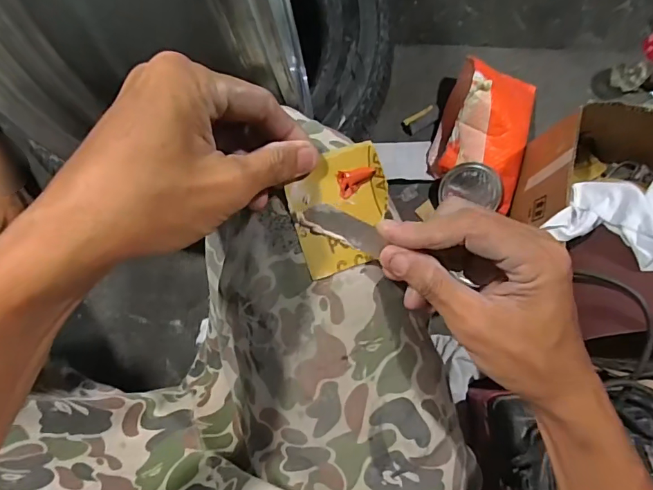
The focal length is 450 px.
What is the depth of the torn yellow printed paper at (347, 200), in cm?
26.1
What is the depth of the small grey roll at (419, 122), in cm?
73.6
